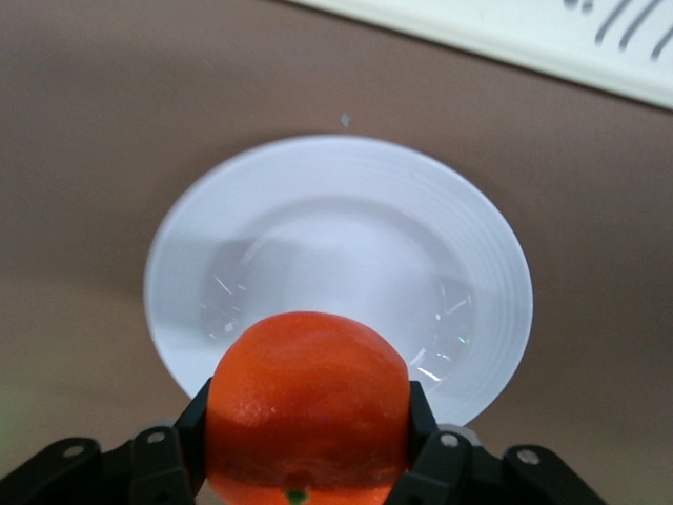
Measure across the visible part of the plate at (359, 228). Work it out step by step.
Physical size: about 20.7 cm
Edge pixels: (149, 253), (531, 293)
Apparent size = sqrt((531 - 149)^2 + (293 - 253)^2) = 384 px
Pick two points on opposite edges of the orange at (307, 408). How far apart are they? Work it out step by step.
Physical size: about 6.5 cm
Edge pixels: (207, 408), (408, 408)
Apparent size = 408 - 207 = 201 px
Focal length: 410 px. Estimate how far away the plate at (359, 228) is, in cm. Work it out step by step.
Depth = focal length * physical size / apparent size = 410 * 20.7 / 384 = 22.1 cm
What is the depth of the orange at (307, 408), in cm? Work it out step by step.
Depth = focal length * physical size / apparent size = 410 * 6.5 / 201 = 13.3 cm
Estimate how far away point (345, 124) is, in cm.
21.5
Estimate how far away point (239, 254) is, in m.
0.232
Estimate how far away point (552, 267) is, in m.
0.243
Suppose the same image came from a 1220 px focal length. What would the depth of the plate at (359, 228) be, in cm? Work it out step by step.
Depth = focal length * physical size / apparent size = 1220 * 20.7 / 384 = 65.8 cm
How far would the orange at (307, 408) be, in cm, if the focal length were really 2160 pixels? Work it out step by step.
Depth = focal length * physical size / apparent size = 2160 * 6.5 / 201 = 69.9 cm
